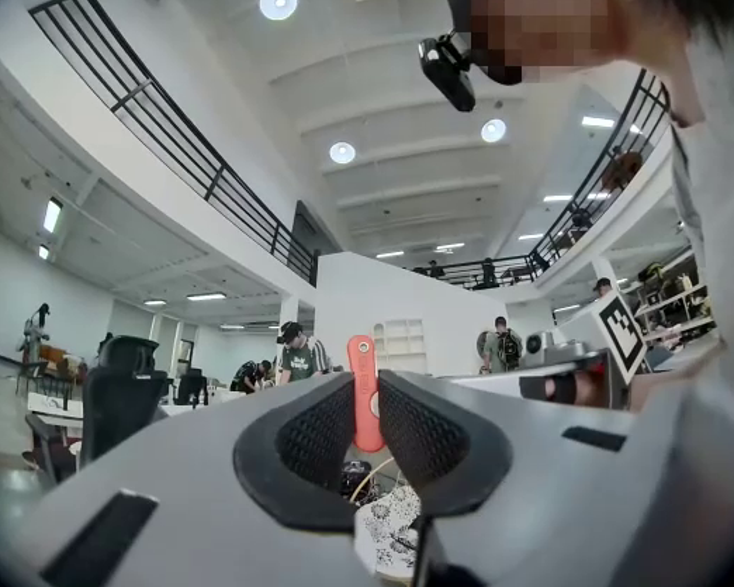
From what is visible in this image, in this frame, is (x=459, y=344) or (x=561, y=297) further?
(x=561, y=297)

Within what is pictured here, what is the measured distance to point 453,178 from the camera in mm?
4795

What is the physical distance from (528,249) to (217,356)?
34.823 feet

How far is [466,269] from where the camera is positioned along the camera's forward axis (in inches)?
218.97

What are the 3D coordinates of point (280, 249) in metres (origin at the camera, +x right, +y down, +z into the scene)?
(-1.624, -0.802, 3.755)

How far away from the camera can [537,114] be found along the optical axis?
2777 millimetres

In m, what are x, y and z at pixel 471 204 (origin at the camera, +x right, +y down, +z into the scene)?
(3.079, -2.548, 5.503)

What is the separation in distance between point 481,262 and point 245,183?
579.0 centimetres

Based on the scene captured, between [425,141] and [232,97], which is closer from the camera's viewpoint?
[232,97]

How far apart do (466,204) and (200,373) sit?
24.353 ft

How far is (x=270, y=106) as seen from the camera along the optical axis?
3.000 metres

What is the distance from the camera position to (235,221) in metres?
2.698

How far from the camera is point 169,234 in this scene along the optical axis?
208.9 centimetres

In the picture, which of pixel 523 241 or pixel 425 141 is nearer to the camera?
pixel 425 141

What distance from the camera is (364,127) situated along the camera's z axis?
368.4 centimetres

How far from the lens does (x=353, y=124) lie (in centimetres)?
362.9

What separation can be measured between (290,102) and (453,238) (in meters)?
6.239

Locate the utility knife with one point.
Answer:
(362, 396)
